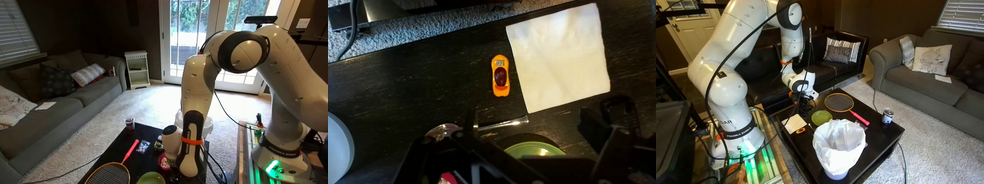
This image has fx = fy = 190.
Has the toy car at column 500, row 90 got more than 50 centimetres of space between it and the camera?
Nope.

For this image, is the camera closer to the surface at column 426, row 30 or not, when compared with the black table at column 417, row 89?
Nope.

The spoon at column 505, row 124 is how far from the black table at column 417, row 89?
18 centimetres

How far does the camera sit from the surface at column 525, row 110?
Approximately 36 centimetres.

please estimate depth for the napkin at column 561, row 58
I'd say 34 centimetres.

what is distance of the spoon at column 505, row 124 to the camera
Around 36 centimetres.

